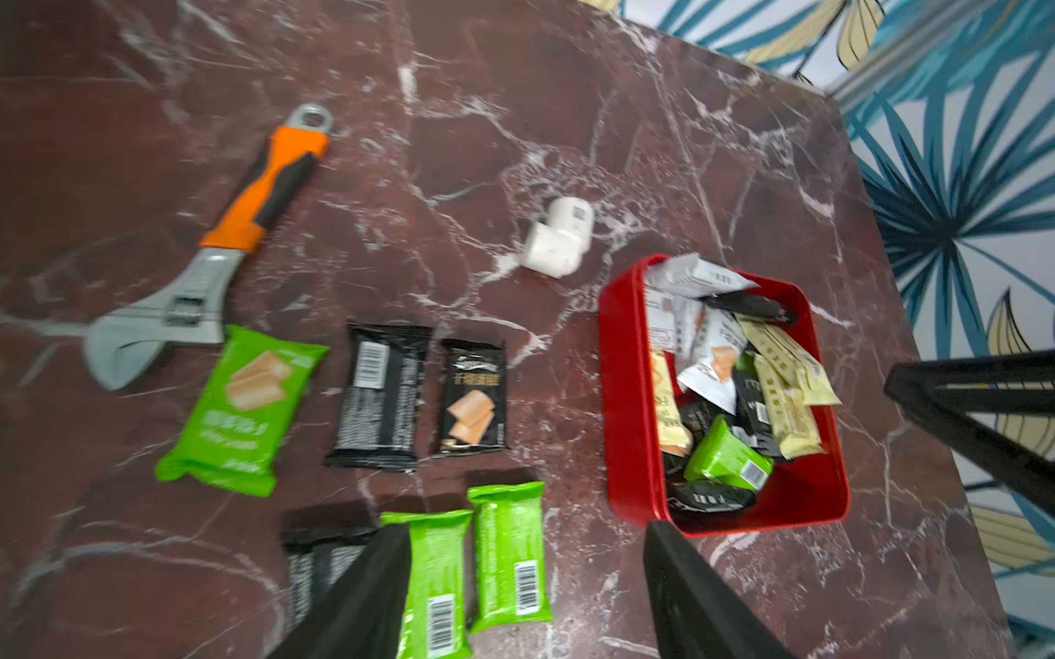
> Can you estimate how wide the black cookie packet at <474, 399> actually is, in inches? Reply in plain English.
The span of the black cookie packet at <474, 399> from edge to edge is 1.6 in.
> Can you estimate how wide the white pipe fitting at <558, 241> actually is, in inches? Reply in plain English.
The span of the white pipe fitting at <558, 241> from edge to edge is 1.9 in.
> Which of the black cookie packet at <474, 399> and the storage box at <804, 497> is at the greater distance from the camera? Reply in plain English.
Between the storage box at <804, 497> and the black cookie packet at <474, 399>, the one that lies farther from the camera is the storage box.
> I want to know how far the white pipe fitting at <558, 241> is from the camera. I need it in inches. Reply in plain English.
The white pipe fitting at <558, 241> sits 11.1 in from the camera.
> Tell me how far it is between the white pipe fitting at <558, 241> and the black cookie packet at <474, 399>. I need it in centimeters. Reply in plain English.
Going straight from the white pipe fitting at <558, 241> to the black cookie packet at <474, 399> covers 12.6 cm.
